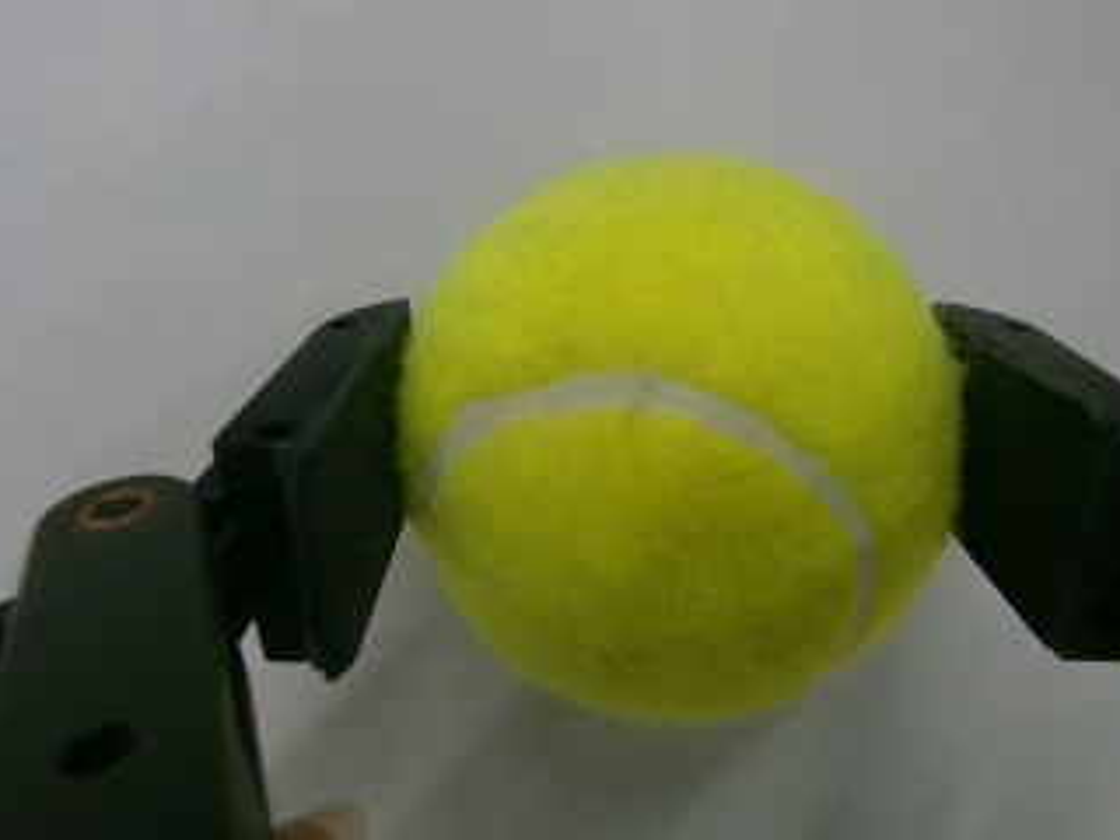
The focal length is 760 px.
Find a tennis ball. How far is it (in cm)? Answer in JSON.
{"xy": [677, 404], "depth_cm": 7.4}
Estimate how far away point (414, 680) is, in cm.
11.3
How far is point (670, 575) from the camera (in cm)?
7.8
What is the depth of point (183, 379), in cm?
12.4
